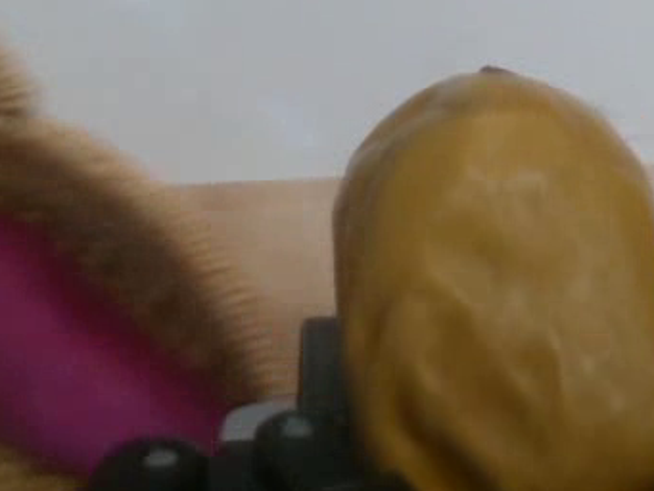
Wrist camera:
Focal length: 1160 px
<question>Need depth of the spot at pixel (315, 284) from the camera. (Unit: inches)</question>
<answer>The spot at pixel (315, 284) sits about 13 in away.</answer>
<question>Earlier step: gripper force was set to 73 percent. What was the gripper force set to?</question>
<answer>73 percent</answer>
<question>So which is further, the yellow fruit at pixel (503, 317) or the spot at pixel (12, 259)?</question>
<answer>The spot at pixel (12, 259) is farther.</answer>
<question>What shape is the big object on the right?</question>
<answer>Rounded, like an oval</answer>
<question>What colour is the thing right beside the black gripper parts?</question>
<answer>Yellow</answer>
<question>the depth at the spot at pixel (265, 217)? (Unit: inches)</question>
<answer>I'd say 13 in.</answer>
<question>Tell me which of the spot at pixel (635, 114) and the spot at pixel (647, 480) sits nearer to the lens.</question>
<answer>The spot at pixel (647, 480).</answer>
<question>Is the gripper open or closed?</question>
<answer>Too little of the gripper is in view to tell.</answer>
